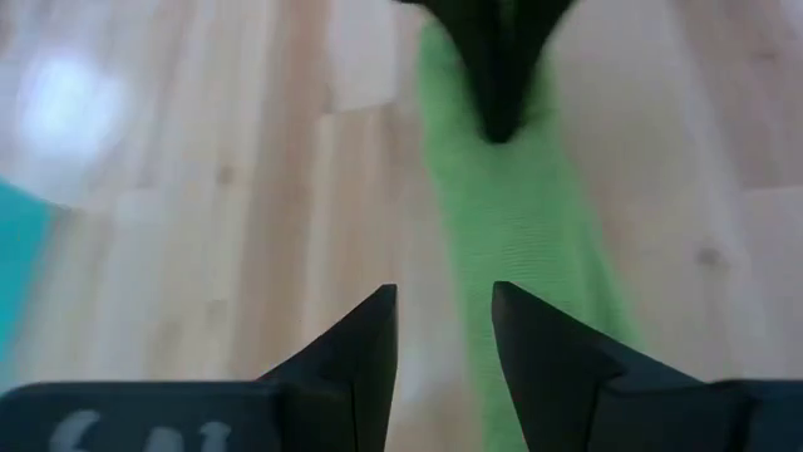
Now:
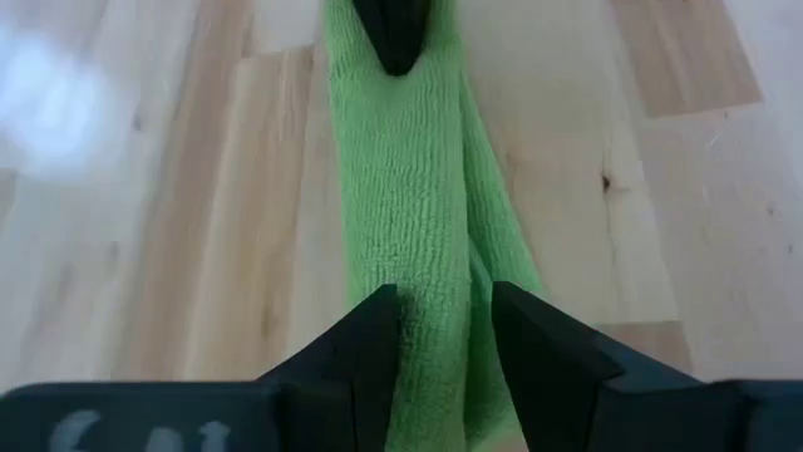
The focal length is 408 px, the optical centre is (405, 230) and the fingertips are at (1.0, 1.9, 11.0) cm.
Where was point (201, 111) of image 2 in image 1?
[286, 166]
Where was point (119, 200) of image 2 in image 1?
[213, 256]
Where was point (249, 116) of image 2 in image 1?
[336, 173]
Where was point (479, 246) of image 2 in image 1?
[596, 316]
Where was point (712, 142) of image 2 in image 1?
out of view
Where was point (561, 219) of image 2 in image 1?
[664, 293]
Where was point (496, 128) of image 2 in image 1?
[589, 199]
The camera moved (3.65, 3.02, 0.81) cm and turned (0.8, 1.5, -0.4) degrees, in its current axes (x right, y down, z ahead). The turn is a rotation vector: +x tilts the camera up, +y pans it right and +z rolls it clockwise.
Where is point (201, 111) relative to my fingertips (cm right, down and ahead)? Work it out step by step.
Same point in image 1: (286, 166)
Lens distortion: small
Corrected for the turn = (286, 166) rotated by (-0.8, -1.5, 0.4) degrees = (275, 170)
Shift in x = 275 − 201 = 74 px
Pixels from centre = 275 − 405 = -130 px
Depth = (focal length × move right − pixels from centre × move ahead) ÷ shift = (408 × 3.65 − (-130) × 0.81) ÷ 74 = (1489.2 − (-105.3)) ÷ 74 = 1594.5 ÷ 74 = 21.5 cm
Right of the camera = (x − centre x) × depth ÷ focal length = (201 − 405) × 21.5 ÷ 408 = -10.8 cm
Down from the camera = (y − centre y) × depth ÷ focal length = (111 − 230) × 21.5 ÷ 408 = -6.3 cm
From the fingertips = (right, down, depth) − fingertips = (-10.8, -6.3, 21.5) − (1.0, 1.9, 11.0) = (-11.8, -8.2, 10.5) cm
If I closed now, would that point be between the fingertips? no
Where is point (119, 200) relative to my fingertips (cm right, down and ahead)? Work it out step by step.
Same point in image 1: (213, 256)
Lens distortion: small
Corrected for the turn = (213, 256) rotated by (-0.8, -1.5, 0.4) degrees = (199, 261)
Shift in x = 199 − 119 = 80 px
Pixels from centre = 199 − 405 = -206 px
Depth = (focal length × move right − pixels from centre × move ahead) ÷ shift = (408 × 3.65 − (-206) × 0.81) ÷ 80 = (1489.2 − (-166.86)) ÷ 80 = 1656.06 ÷ 80 = 20.7 cm
Right of the camera ≈ -14.7 cm
Down from the camera ≈ -1.6 cm
From the fingertips = (right, down, depth) − fingertips = (-14.7, -1.6, 20.7) − (1.0, 1.9, 11.0) = (-15.7, -3.5, 9.7) cm
If I closed now, would that point be between the fingertips? no
